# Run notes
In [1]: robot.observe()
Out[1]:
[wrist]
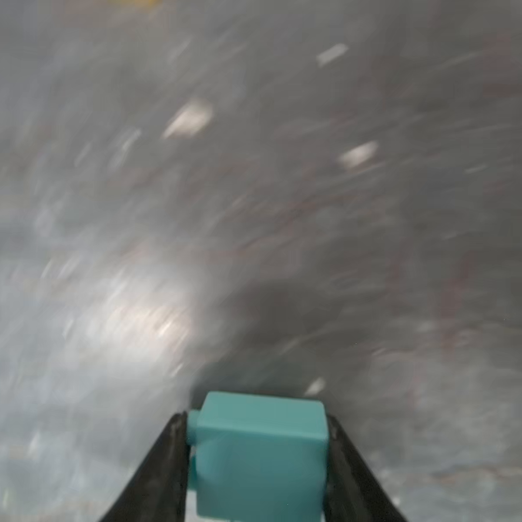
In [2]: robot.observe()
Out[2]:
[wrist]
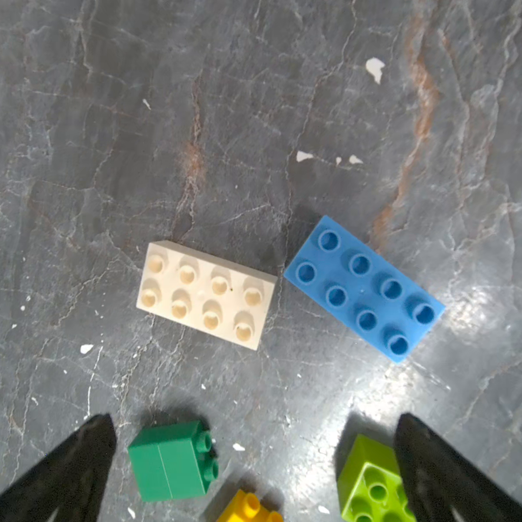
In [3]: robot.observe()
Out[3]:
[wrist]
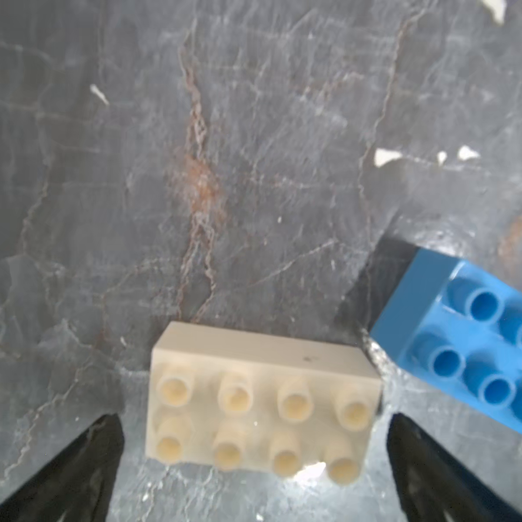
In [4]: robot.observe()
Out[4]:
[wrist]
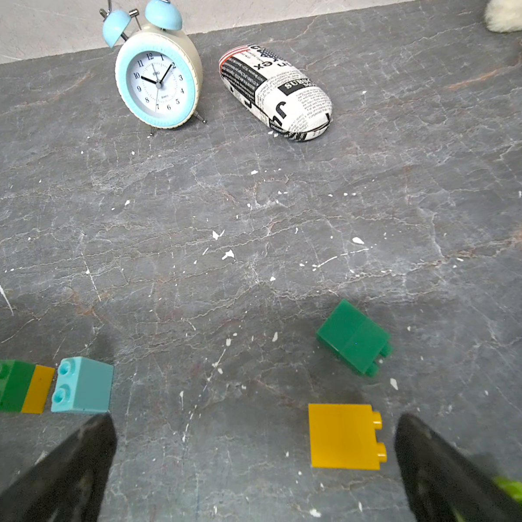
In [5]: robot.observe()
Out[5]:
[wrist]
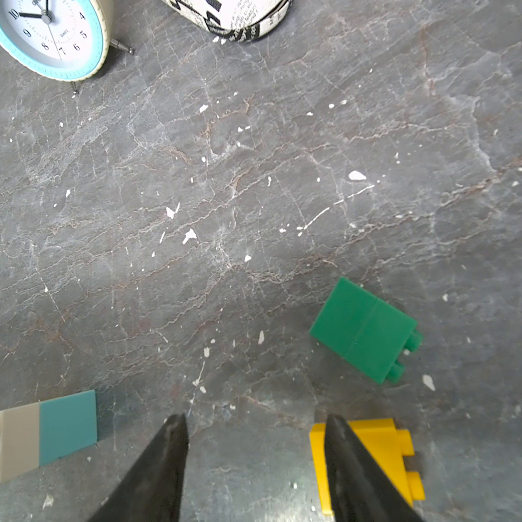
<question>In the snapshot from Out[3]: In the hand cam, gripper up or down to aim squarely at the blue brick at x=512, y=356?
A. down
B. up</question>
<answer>B</answer>
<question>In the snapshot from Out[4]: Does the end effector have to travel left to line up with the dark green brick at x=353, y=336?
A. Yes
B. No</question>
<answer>B</answer>
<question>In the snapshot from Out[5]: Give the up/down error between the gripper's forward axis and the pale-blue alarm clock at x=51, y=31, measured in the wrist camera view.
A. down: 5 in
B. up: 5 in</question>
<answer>B</answer>
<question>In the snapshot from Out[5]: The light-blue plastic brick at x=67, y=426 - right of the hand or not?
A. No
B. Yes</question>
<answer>A</answer>
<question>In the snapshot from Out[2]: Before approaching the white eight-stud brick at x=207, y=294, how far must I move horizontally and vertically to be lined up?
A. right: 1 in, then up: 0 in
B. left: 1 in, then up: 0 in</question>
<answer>B</answer>
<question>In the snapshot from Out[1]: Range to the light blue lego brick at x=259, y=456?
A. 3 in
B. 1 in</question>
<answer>A</answer>
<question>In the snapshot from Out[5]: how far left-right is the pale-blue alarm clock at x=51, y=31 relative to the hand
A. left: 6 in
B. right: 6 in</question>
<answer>A</answer>
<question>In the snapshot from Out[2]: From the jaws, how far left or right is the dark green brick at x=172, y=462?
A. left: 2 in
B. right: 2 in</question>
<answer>A</answer>
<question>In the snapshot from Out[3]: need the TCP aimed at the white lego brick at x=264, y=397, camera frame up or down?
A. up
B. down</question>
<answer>A</answer>
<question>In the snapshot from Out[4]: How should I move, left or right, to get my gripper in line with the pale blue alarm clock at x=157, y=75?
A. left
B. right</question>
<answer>A</answer>
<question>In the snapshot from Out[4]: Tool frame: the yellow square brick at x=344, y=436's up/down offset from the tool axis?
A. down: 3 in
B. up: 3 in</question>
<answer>A</answer>
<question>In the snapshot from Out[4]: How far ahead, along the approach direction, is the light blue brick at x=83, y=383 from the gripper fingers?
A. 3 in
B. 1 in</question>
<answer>A</answer>
